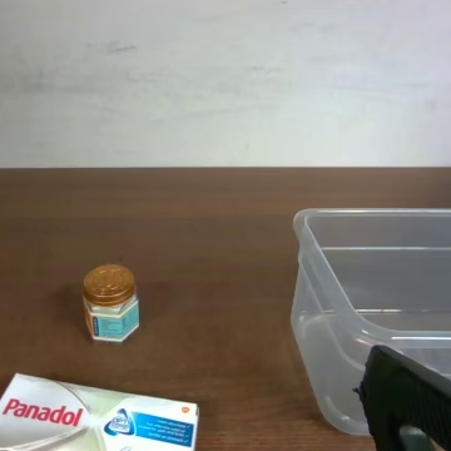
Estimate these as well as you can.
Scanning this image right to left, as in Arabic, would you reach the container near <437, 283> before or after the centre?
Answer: before
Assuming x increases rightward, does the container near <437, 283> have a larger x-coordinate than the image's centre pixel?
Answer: yes
